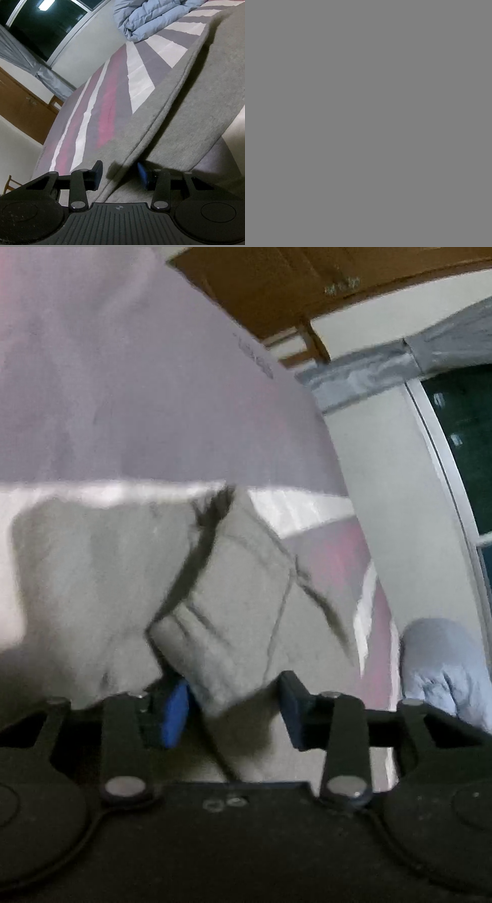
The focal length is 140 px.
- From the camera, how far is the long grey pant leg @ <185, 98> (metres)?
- The depth is 0.16 m.
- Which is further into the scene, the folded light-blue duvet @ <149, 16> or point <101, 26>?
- Point <101, 26> is farther.
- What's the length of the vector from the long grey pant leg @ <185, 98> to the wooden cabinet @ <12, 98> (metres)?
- About 2.20 m, straight-line.
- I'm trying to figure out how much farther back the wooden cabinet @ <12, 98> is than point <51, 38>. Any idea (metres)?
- Approximately 0.30 m.
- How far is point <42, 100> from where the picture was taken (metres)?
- Approximately 1.66 m.
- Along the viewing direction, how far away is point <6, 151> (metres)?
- Roughly 1.61 m.
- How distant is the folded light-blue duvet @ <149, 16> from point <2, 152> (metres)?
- approx 2.42 m
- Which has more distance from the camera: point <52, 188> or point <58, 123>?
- It's point <58, 123>.
